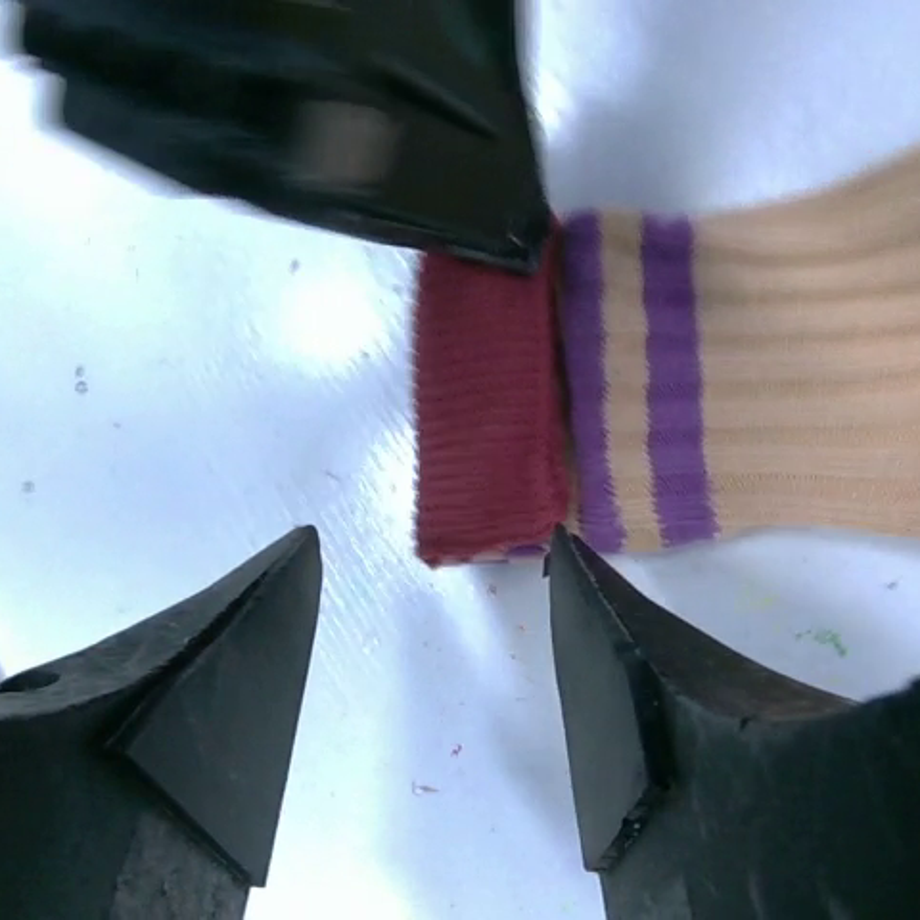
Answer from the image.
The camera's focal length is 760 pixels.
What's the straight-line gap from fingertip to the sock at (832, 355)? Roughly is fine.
4 in.
